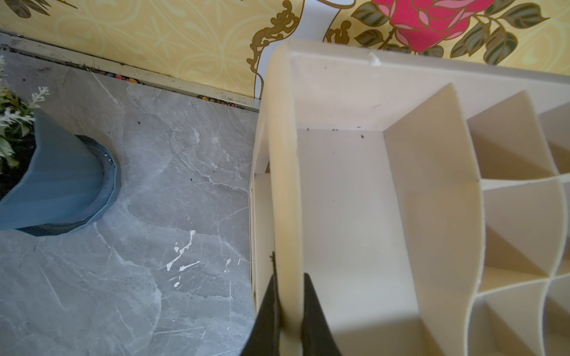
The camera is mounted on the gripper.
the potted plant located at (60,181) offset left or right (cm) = 24.1 left
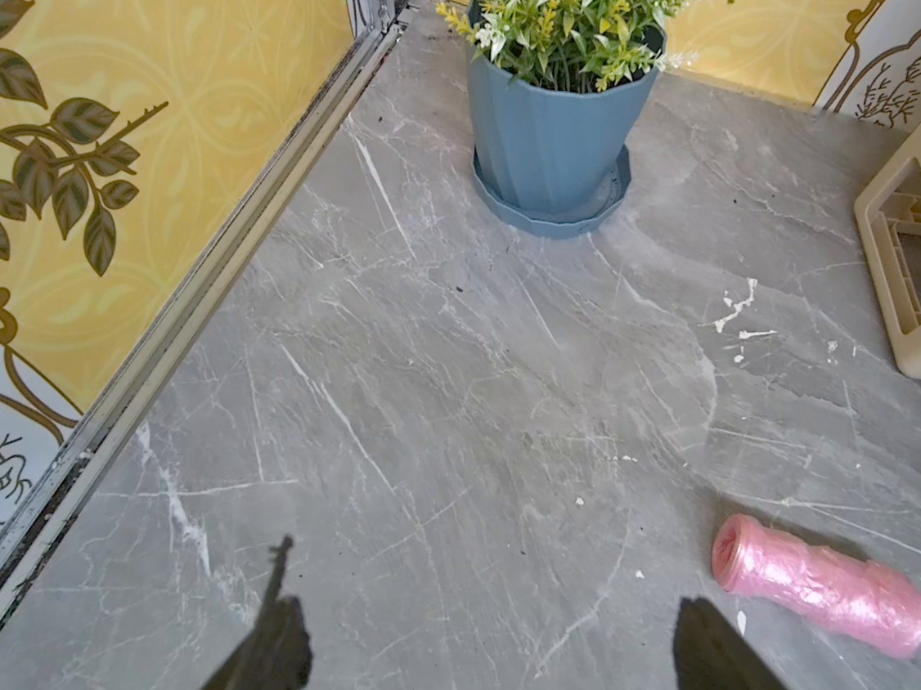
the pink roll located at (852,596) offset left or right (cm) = 19.4 right
